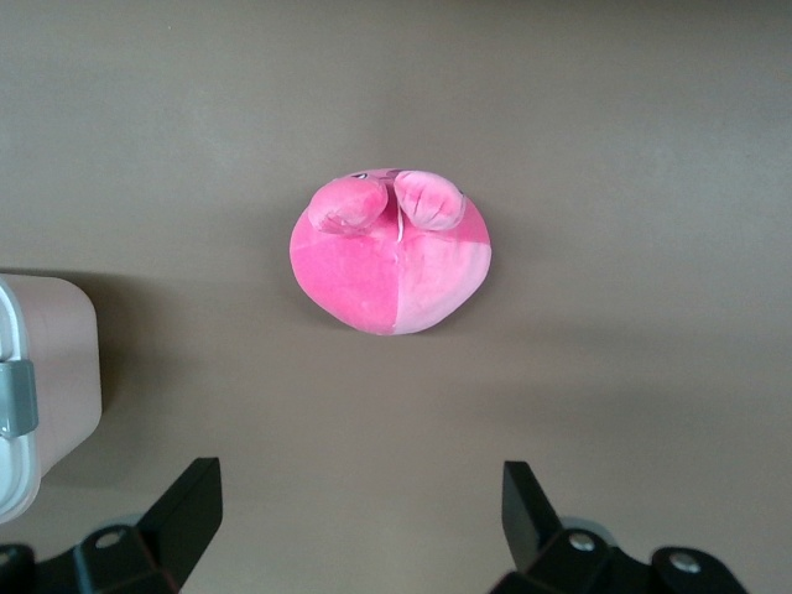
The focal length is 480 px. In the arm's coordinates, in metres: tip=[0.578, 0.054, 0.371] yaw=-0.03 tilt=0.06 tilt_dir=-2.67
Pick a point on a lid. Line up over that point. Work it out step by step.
Lid: pixel (20, 469)
Spot straight below the gripper: (397, 327)
Error right in the picture ≈ -0.332 m
Error up in the picture ≈ -0.124 m
Picture right, in the arm's axes = (cos(yaw), sin(yaw)) = (cos(-0.03), sin(-0.03)) = (1.000, -0.030)
Picture up, in the arm's axes = (-sin(yaw), cos(yaw)) = (0.030, 1.000)
Move = error right × picture right + error up × picture up = -0.332 × (1.000, -0.030) + (-0.124) × (0.030, 1.000) = (-0.336, -0.114) m
Target = tip + move = (0.578, 0.054) + (-0.336, -0.114) = (0.242, -0.060) m
Length of the move = √((-0.336)² + (-0.114)²) = 0.355 m
Lined up before the move (within 0.02 m)? 0.355 ≥ 0.02, so no
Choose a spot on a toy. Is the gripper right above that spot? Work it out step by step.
Toy: pixel (391, 250)
Spot straight below the gripper: (397, 327)
Error right in the picture ≈ -0.003 m
Error up in the picture ≈ 0.066 m
Picture right, in the arm's axes = (cos(yaw), sin(yaw)) = (cos(-0.03), sin(-0.03)) = (1.000, -0.030)
Picture up, in the arm's axes = (-sin(yaw), cos(yaw)) = (0.030, 1.000)
Move = error right × picture right + error up × picture up = -0.003 × (1.000, -0.030) + 0.066 × (0.030, 1.000) = (-0.001, 0.066) m
Target = tip + move = (0.578, 0.054) + (-0.001, 0.066) = (0.577, 0.120) m
Length of the move = √((-0.001)² + 0.066²) = 0.066 m
Lined up (within 0.02 m)? 0.066 ≥ 0.02, so no
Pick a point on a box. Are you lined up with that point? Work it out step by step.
Box: pixel (51, 392)
Spot straight below the gripper: (397, 327)
Error right in the picture ≈ -0.329 m
Error up in the picture ≈ -0.068 m
Picture right, in the arm's axes = (cos(yaw), sin(yaw)) = (cos(-0.03), sin(-0.03)) = (1.000, -0.030)
Picture up, in the arm's axes = (-sin(yaw), cos(yaw)) = (0.030, 1.000)
Move = error right × picture right + error up × picture up = -0.329 × (1.000, -0.030) + (-0.068) × (0.030, 1.000) = (-0.331, -0.058) m
Target = tip + move = (0.578, 0.054) + (-0.331, -0.058) = (0.247, -0.004) m
Length of the move = √((-0.331)² + (-0.058)²) = 0.336 m
Lined up (within 0.02 m)? 0.336 ≥ 0.02, so no
